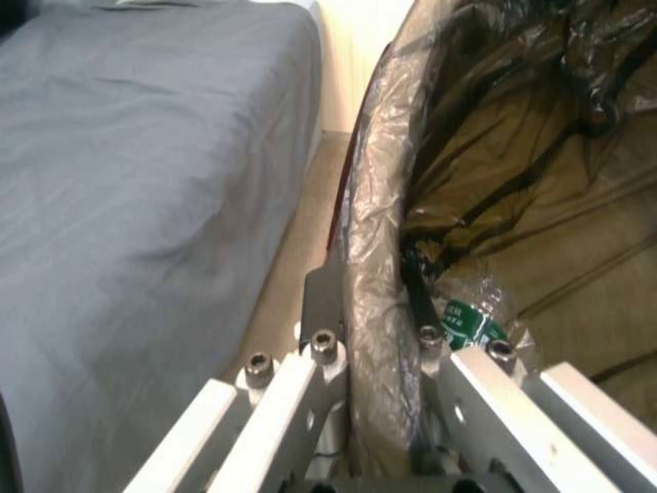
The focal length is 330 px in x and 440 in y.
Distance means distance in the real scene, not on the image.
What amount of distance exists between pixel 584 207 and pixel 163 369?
0.38 m

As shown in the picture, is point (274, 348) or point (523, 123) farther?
point (274, 348)

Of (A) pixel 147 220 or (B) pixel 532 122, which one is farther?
(A) pixel 147 220

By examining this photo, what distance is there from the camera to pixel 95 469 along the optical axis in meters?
0.28

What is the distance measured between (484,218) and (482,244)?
1.2cm

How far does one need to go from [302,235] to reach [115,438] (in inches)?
19.61

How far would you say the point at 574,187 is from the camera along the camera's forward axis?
210 millimetres

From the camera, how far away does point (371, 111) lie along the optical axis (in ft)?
0.39

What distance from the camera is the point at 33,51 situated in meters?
0.68

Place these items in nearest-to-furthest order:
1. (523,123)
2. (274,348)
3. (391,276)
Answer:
(391,276)
(523,123)
(274,348)

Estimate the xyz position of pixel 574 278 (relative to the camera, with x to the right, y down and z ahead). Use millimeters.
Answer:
(156, 13, 209)

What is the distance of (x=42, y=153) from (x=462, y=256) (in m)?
0.52

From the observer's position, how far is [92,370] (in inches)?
11.15

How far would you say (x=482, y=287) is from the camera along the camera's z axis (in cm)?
21.1

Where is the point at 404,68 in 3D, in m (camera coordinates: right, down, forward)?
(0.028, -0.049, 0.120)

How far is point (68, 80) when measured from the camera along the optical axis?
22.60 inches

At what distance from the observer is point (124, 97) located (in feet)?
1.68

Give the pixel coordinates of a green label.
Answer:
[473, 324]
